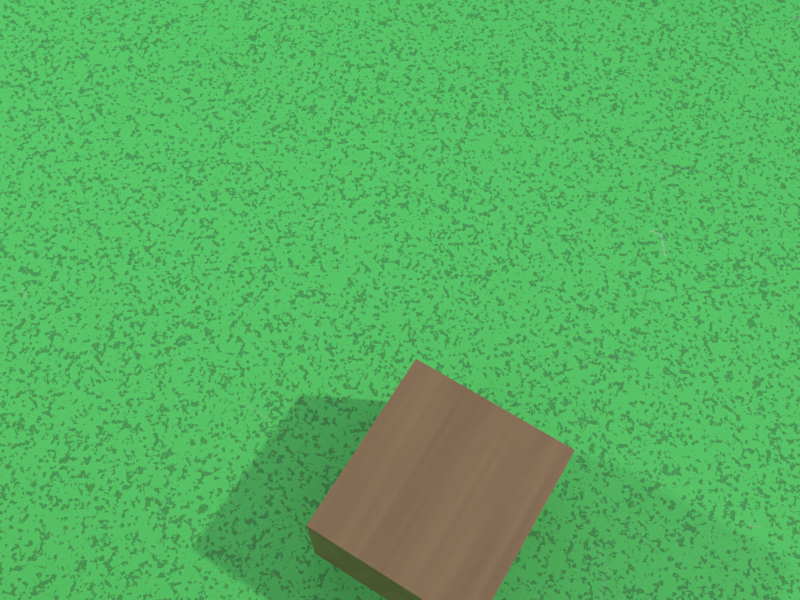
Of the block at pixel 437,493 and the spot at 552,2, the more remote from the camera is the spot at 552,2.
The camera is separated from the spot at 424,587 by 18.3 cm.
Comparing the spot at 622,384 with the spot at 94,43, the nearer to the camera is the spot at 622,384.
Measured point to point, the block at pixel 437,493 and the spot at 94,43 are 16.8 cm apart.
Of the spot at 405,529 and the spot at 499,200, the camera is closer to the spot at 405,529.
